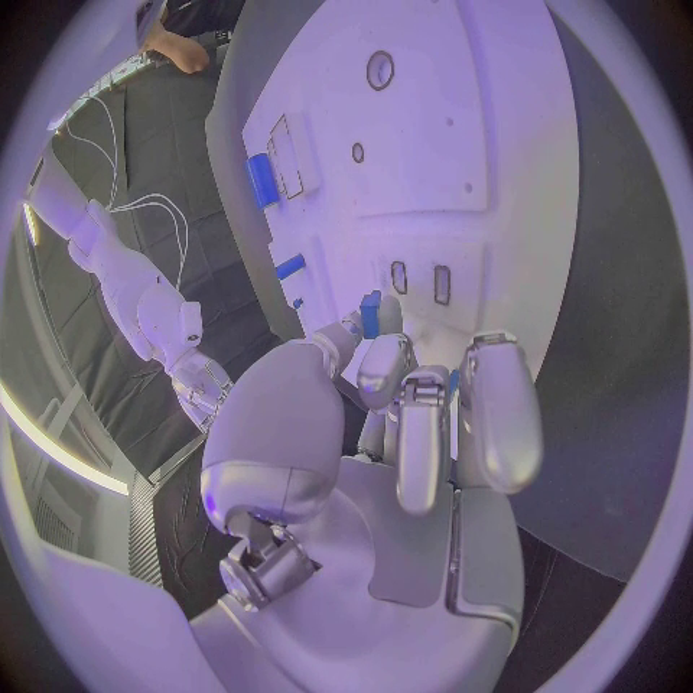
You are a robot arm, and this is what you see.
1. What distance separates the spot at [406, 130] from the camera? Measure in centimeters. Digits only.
8.7
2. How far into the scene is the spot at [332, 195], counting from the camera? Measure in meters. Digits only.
0.164
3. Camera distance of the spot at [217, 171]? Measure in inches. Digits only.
16.1
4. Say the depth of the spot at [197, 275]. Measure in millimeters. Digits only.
804
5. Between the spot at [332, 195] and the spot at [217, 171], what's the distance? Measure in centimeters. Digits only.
53.5
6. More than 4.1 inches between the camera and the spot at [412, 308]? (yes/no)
Yes.
